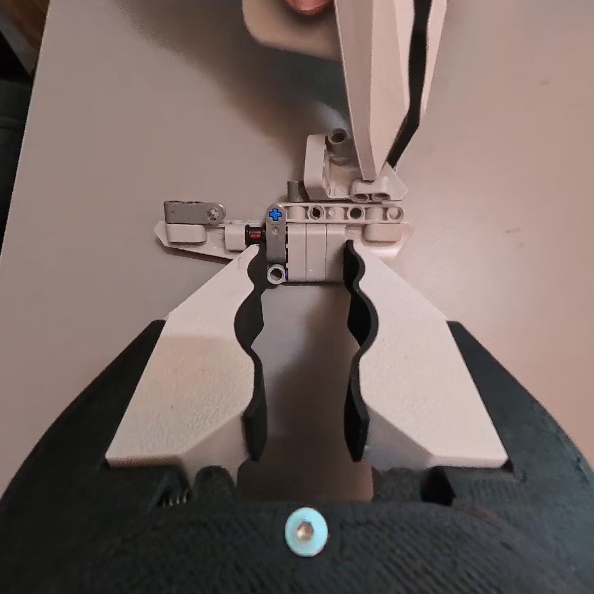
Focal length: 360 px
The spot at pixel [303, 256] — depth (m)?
0.145 metres.
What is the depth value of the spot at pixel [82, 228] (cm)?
16.2 centimetres.
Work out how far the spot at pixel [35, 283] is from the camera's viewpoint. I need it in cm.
16.0 centimetres.
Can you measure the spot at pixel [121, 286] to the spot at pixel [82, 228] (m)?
0.032 metres.
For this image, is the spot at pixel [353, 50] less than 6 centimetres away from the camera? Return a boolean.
False
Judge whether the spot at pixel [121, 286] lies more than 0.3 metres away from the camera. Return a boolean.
False
